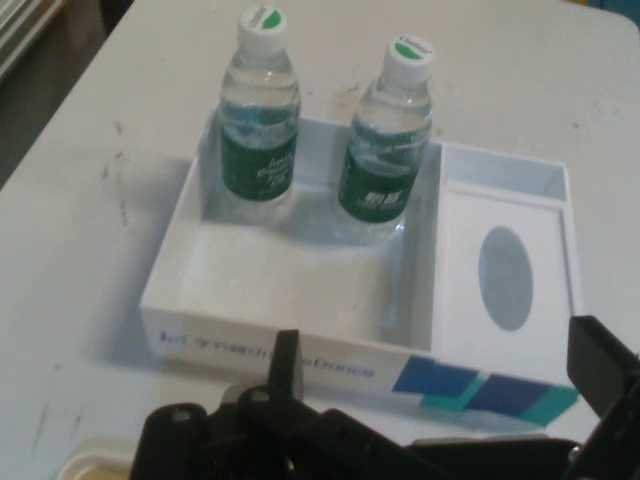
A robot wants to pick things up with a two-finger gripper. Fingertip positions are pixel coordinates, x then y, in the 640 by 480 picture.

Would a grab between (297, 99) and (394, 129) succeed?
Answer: No

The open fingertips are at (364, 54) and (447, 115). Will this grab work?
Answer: Yes

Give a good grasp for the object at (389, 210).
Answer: [[355, 73], [447, 103]]

